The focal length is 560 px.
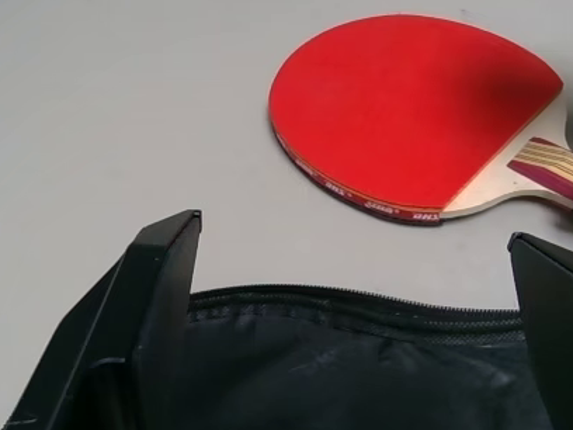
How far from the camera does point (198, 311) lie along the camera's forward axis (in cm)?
24.5

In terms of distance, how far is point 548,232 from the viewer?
10.58 inches

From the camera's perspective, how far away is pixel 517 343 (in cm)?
22.2

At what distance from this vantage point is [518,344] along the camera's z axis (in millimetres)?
221
